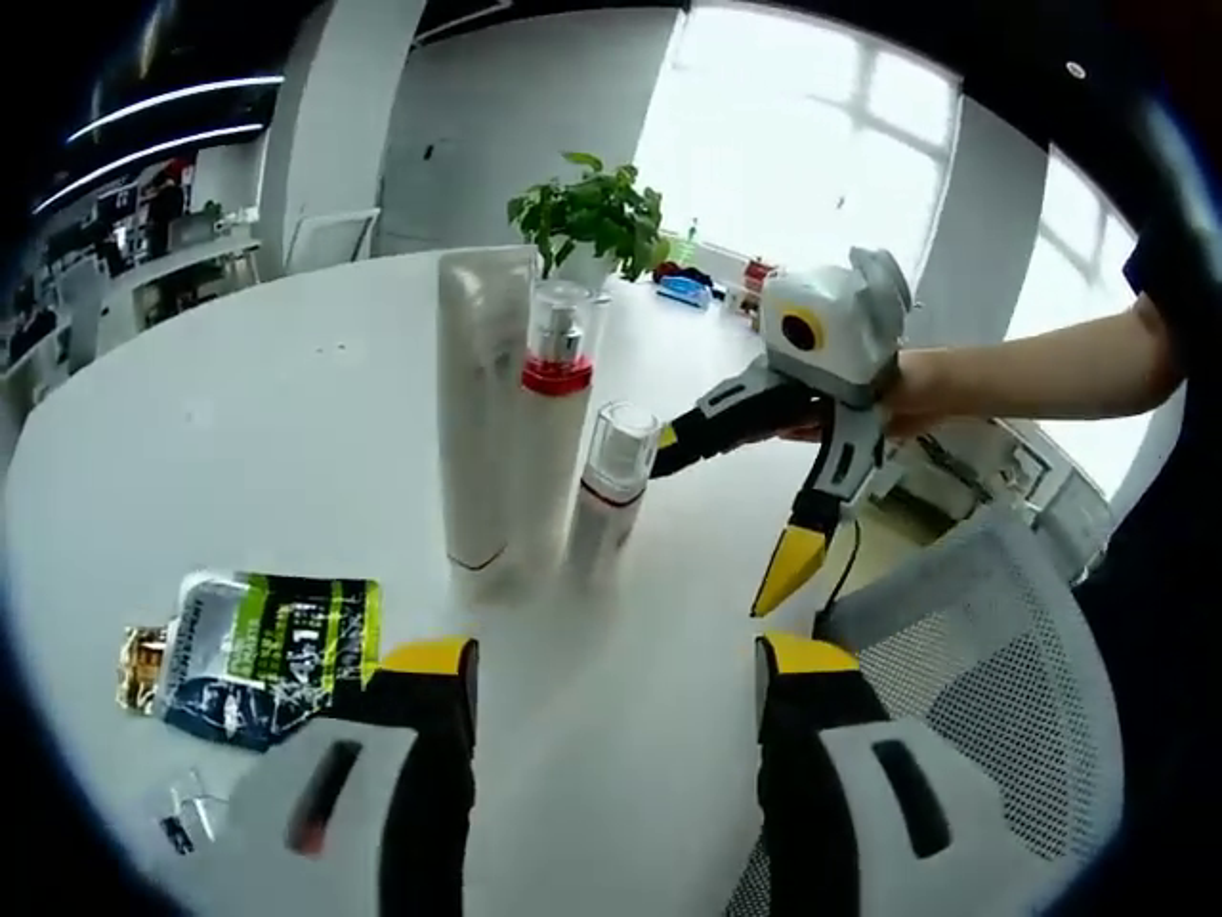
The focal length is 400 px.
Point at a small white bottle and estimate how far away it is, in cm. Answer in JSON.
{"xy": [617, 463], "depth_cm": 18.9}
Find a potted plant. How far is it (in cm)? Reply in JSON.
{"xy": [592, 228], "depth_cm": 76.0}
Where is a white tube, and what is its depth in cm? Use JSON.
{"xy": [485, 285], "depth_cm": 12.7}
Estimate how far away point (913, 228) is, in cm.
151.6
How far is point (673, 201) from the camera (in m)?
2.058
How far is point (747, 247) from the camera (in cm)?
203.5
